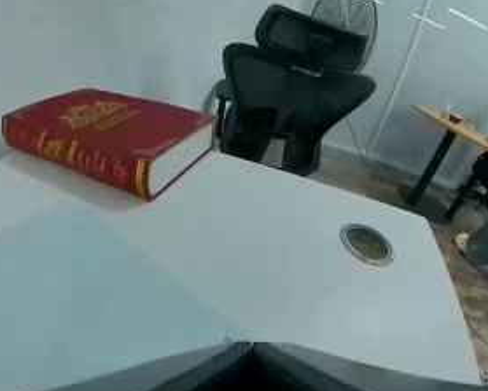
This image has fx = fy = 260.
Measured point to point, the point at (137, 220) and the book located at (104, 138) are 4.5 inches apart.
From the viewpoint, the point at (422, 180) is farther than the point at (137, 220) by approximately 66.8 inches.
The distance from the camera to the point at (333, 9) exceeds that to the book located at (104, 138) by 72.1 inches.
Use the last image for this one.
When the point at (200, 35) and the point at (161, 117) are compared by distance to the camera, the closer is the point at (161, 117).
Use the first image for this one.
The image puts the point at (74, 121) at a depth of 12.3 inches.
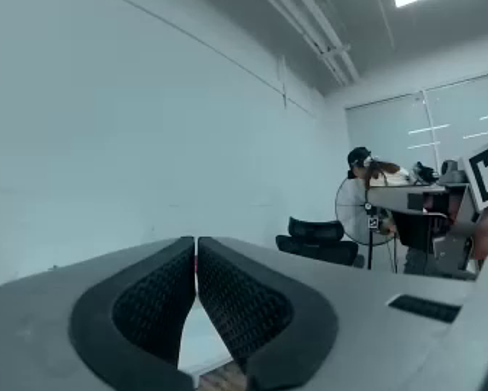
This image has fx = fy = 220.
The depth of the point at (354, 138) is 119.2 inches.
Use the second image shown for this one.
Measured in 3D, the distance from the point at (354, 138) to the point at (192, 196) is 107.2 inches.
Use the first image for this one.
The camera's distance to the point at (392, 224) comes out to 12.9 inches.
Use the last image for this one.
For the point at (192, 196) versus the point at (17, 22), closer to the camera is the point at (17, 22).
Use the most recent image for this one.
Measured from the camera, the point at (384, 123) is 109.2 inches away.
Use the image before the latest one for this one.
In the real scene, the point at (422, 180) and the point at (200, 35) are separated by 77.6 inches, point to point.
